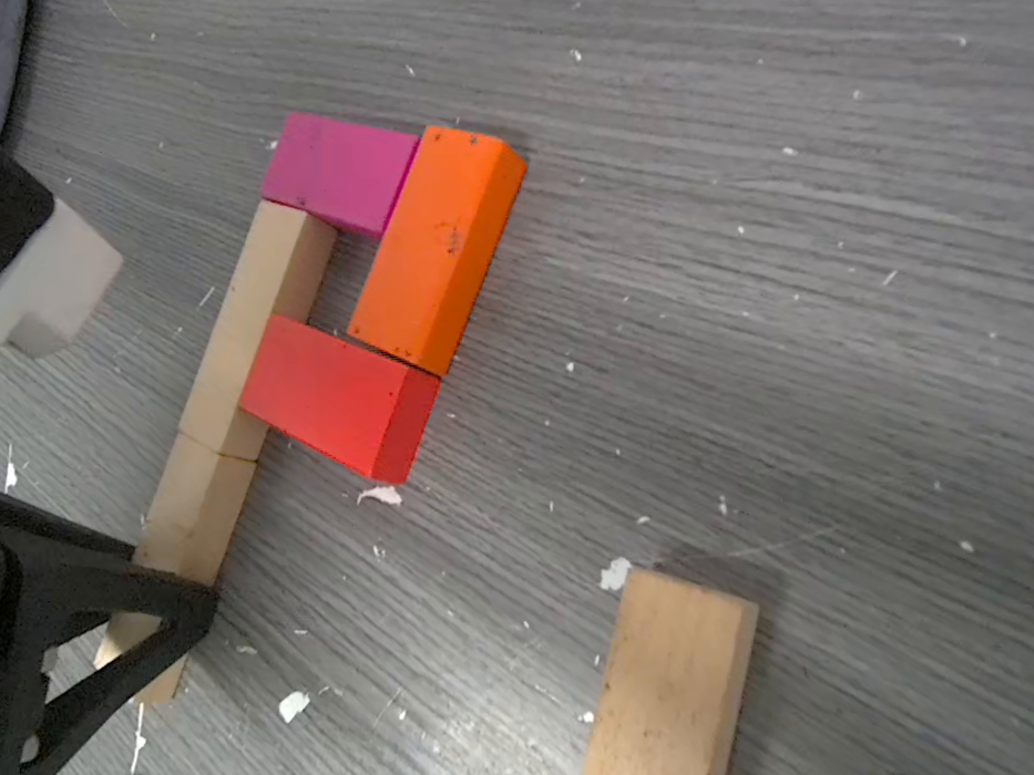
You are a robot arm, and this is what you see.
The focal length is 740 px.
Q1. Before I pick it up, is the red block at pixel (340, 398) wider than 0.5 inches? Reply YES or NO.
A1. YES

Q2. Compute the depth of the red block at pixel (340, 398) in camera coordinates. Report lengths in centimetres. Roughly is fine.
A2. It's about 20 centimetres away.

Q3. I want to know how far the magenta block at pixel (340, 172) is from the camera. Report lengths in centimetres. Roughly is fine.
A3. The depth is 22 centimetres.

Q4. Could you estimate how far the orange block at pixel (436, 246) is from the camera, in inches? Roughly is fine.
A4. Approximately 8 inches.

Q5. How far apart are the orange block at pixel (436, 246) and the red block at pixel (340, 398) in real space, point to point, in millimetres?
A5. Roughly 47 millimetres in a straight line.

